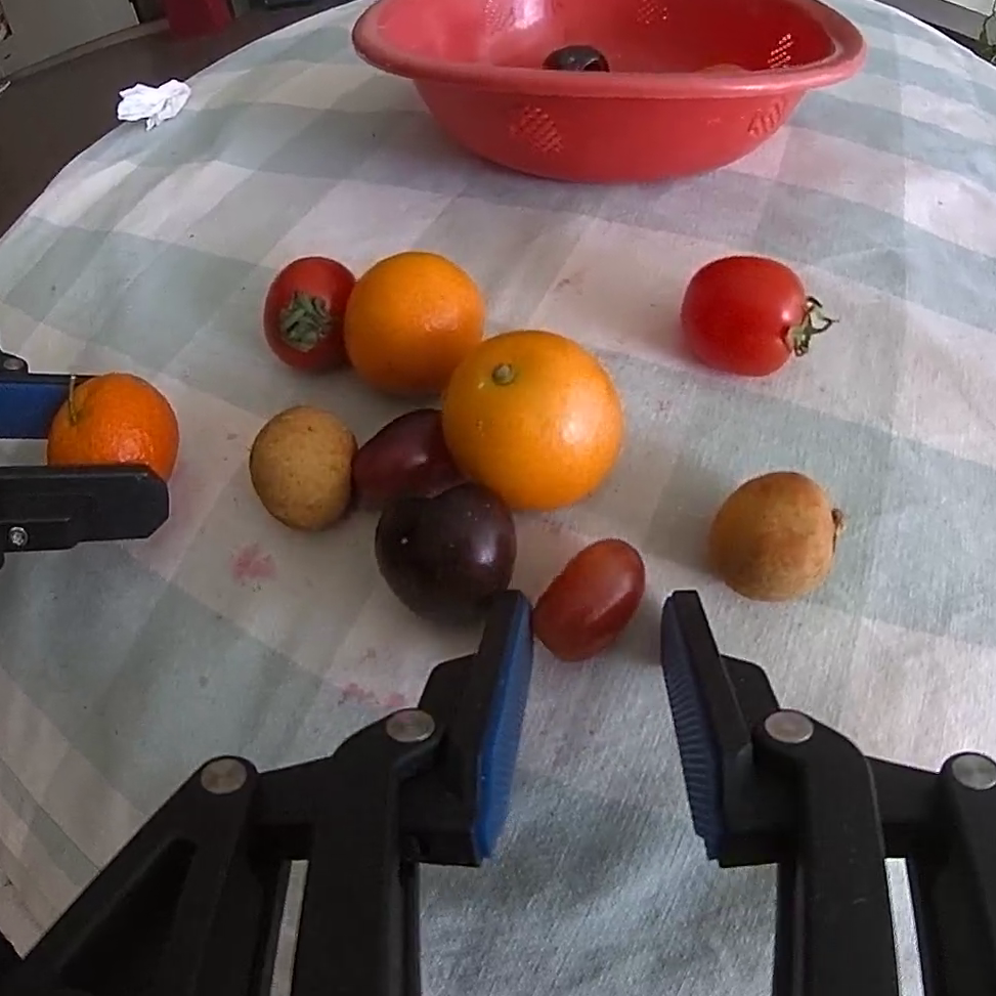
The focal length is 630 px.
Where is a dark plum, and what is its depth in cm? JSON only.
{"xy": [445, 550], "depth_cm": 11.6}
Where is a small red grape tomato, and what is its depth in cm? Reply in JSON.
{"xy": [591, 598], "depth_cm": 11.7}
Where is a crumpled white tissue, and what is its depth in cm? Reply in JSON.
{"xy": [156, 99], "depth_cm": 26.6}
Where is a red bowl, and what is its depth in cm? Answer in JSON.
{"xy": [591, 130], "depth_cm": 17.1}
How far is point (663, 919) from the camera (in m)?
0.094
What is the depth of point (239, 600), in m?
0.132
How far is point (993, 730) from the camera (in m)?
0.111
